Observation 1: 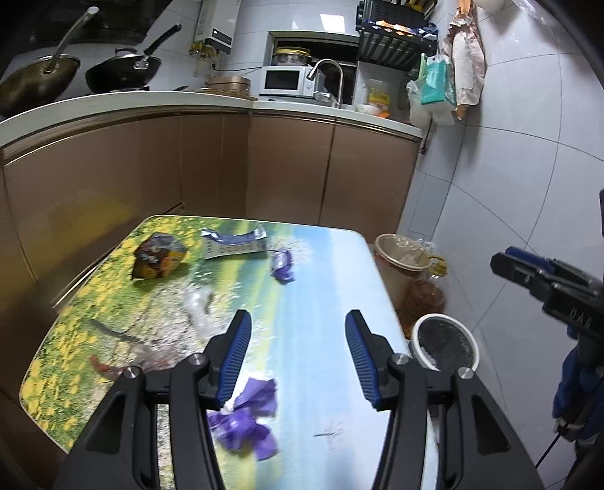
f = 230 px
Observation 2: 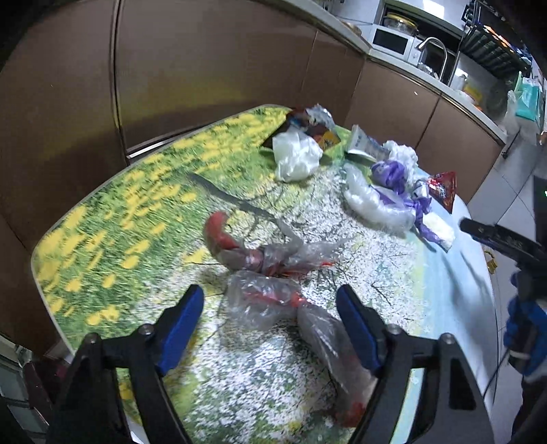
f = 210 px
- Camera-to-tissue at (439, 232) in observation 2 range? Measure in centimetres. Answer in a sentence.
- The tissue at (439, 232) in observation 2 appears at a camera distance of 23.0cm.
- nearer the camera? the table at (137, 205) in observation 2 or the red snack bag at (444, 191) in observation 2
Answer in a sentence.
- Comparing the table at (137, 205) in observation 2 with the red snack bag at (444, 191) in observation 2, the nearer to the camera is the table.
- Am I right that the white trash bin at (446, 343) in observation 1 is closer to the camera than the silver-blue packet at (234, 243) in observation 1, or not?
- No
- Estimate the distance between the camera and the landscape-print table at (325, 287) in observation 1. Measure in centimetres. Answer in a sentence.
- By my estimate, the landscape-print table at (325, 287) in observation 1 is 39.8cm from the camera.
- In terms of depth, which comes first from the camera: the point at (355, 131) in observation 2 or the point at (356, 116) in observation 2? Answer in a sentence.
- Comparing the point at (355, 131) in observation 2 and the point at (356, 116) in observation 2, the smaller distance from the camera belongs to the point at (355, 131) in observation 2.
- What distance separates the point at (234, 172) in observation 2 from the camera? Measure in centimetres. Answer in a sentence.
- The point at (234, 172) in observation 2 appears at a camera distance of 24.5cm.
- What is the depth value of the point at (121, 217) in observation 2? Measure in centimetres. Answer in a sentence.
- From the lens, the point at (121, 217) in observation 2 is about 17.0cm away.
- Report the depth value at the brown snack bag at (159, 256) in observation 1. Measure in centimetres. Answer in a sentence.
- The distance from the camera to the brown snack bag at (159, 256) in observation 1 comes out to 33.5cm.
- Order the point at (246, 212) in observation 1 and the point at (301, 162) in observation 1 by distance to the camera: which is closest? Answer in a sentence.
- Between the point at (301, 162) in observation 1 and the point at (246, 212) in observation 1, the nearer to the camera turns out to be the point at (301, 162) in observation 1.
